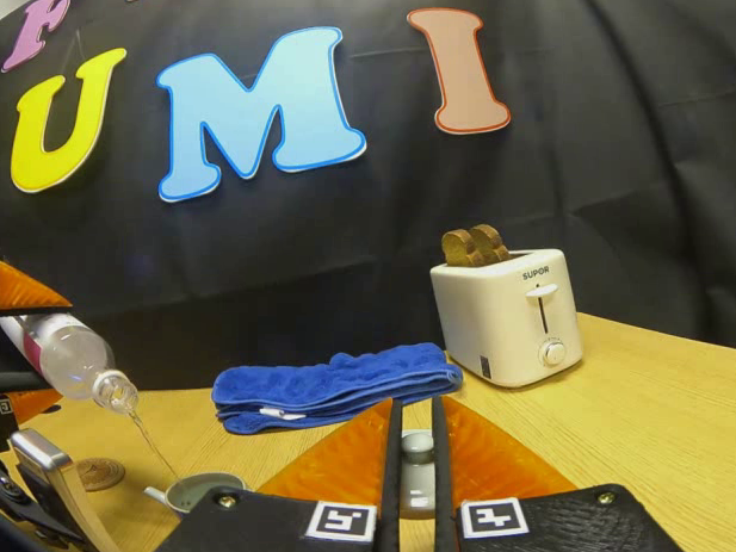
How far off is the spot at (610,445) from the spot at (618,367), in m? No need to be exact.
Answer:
Close to 0.17 m.
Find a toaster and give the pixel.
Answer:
(506,317)
